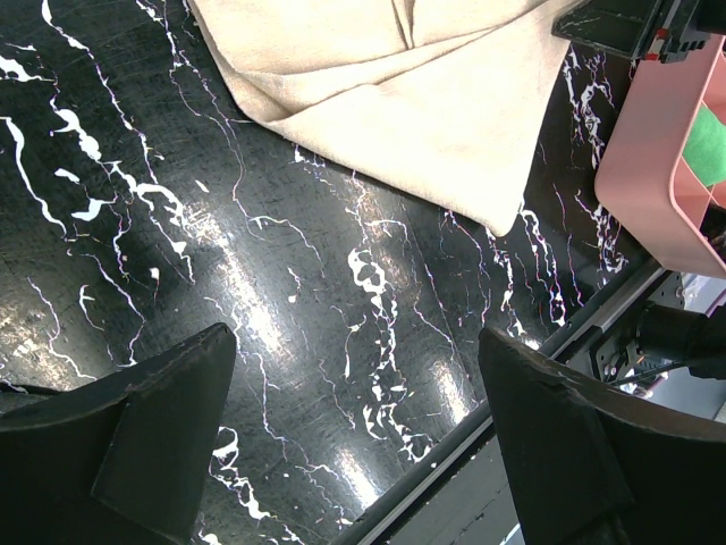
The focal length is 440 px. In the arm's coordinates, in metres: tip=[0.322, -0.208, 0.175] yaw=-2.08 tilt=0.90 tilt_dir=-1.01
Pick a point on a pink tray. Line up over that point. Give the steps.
Pink tray: pixel (647, 184)
Spot straight below the gripper: (229, 281)
Error right in the image ≈ 0.377 m
Error up in the image ≈ 0.081 m
Image right, in the arm's axes = (cos(yaw), sin(yaw)) = (cos(-2.08), sin(-2.08)) = (-0.487, -0.873)
Image up, in the arm's axes = (-sin(yaw), cos(yaw)) = (0.873, -0.487)
Move = error right × image right + error up × image up = 0.377 × (-0.487, -0.873) + 0.081 × (0.873, -0.487) = (-0.113, -0.369) m
Target = tip + move = (0.322, -0.208) + (-0.113, -0.369) = (0.209, -0.577) m
Distance to move = √((-0.113)² + (-0.369)²) = 0.386 m
Lined up before the move (within 0.02 m)? 0.386 ≥ 0.02, so no
